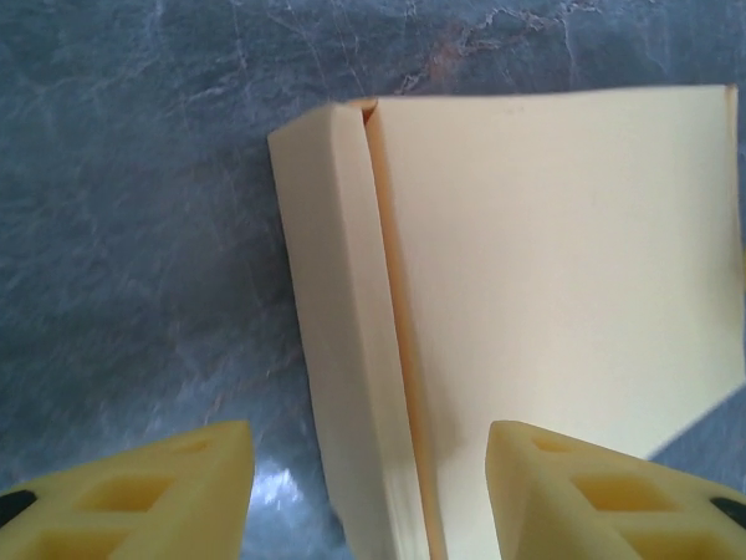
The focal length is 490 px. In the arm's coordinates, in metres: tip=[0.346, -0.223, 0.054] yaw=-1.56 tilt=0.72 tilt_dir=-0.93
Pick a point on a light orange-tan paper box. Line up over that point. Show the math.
Light orange-tan paper box: at (522, 258)
Where the gripper would land: (365, 441)
Offset right in the image ~ 0.039 m
Offset up in the image ~ 0.034 m
Image right, in the arm's axes = (cos(yaw), sin(yaw)) = (cos(-1.56), sin(-1.56)) = (0.011, -1.000)
Image up, in the arm's axes = (-sin(yaw), cos(yaw)) = (1.000, 0.011)
Move = offset right * image right + offset up * image up = 0.039 * (0.011, -1.000) + 0.034 * (1.000, 0.011) = (0.034, -0.039) m
Target = tip + move = (0.346, -0.223) + (0.034, -0.039) = (0.380, -0.262) m
Length of the move = sqrt(0.034**2 + (-0.039)**2) = 0.052 m
Lined up to begin with (within 0.02 m)? 0.052 >= 0.02, so no
